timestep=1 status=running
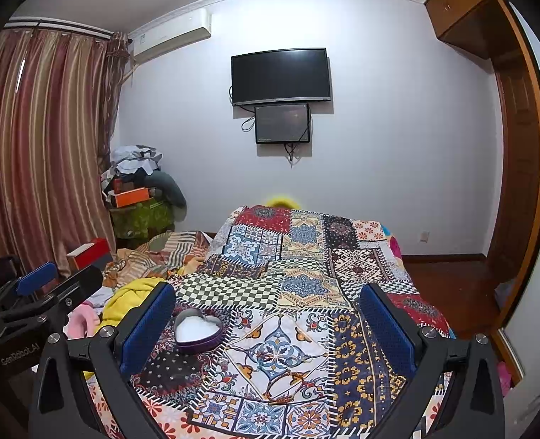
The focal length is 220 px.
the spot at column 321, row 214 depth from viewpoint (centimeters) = 101
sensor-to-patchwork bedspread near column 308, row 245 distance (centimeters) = 85
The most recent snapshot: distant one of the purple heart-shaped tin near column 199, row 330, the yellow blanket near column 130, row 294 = yellow blanket
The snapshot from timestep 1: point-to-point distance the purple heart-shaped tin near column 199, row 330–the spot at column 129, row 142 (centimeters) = 220
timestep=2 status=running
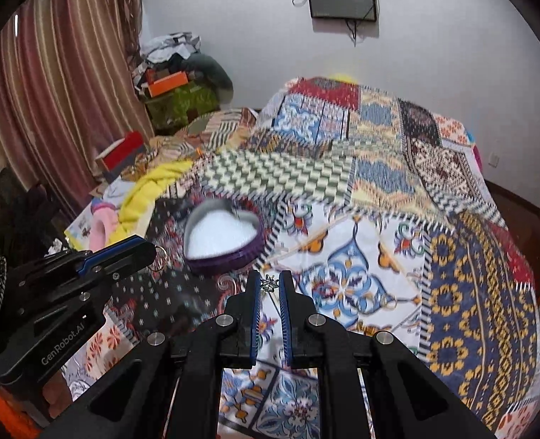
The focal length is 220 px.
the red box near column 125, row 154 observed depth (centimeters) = 97
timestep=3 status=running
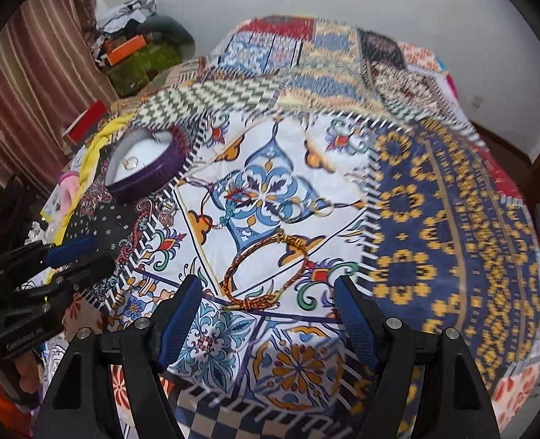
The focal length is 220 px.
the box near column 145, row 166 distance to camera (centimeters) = 20
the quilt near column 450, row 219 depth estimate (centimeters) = 12
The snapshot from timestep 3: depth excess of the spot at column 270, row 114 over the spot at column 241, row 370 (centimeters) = 11
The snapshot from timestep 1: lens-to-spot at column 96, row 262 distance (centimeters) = 97
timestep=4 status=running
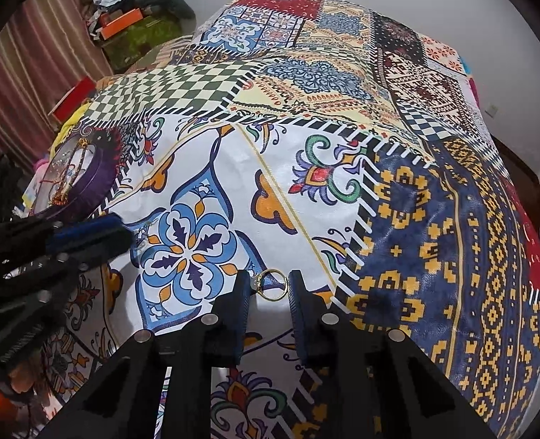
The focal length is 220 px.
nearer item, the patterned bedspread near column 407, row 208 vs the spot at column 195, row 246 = patterned bedspread near column 407, row 208
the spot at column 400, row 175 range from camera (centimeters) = 12
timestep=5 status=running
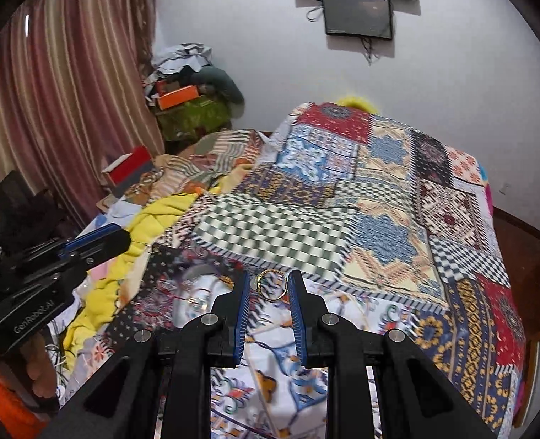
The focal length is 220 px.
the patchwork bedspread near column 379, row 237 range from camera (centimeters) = 32
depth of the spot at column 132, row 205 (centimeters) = 71
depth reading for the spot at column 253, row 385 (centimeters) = 19
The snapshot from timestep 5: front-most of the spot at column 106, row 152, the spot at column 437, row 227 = spot at column 437, row 227
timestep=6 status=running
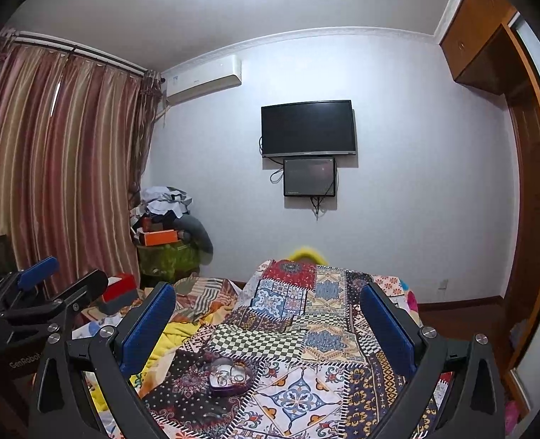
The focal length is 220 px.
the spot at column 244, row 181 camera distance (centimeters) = 184
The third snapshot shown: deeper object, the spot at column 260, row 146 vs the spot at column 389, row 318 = spot at column 260, row 146
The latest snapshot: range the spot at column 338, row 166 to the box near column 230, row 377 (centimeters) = 155
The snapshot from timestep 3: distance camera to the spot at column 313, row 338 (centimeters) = 12
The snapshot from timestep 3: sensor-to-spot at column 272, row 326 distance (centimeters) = 14
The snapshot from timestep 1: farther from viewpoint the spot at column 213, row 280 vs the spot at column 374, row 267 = spot at column 374, row 267
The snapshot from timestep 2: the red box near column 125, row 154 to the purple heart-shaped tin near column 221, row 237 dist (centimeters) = 108
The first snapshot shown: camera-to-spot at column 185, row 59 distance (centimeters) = 148
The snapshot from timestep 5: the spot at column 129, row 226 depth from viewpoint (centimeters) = 49
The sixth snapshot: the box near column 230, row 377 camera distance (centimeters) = 38
